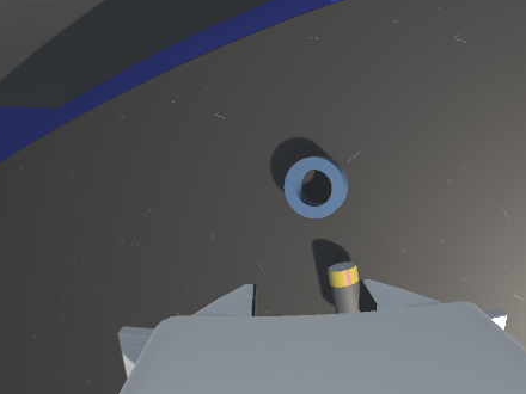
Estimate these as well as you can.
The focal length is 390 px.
Query: How far forward, along the gripper's axis, is the battery at column 344, row 287 from the tips of the jaws? Use metres.
Result: 0.151
Query: wrist cam: the roll of tape at column 299, row 195 above or below the jaws' center line, how far
Use metres. Positive means up.
Result: 0.014
Query: How far away along the pointing direction is the roll of tape at column 299, row 195 from the gripper fingertips? Use metres.
Result: 0.180
Query: Are you pointing at the battery at column 344, row 287 closely enough that the miss is under 0.046m? (Y/N)
Result: N
Query: Would the gripper still be short of point column 442, row 221 after advancing 0.07m in the direction it points? (Y/N)
Result: Y
Query: Does point column 355, row 79 lie on the left-hand or right-hand side of the gripper?
Result: right
Query: what move, relative to the hand itself, reaches point column 115, row 302
Use metres. Use signs: + is right and up and forward.
Result: (-0.216, -0.146, 0.279)
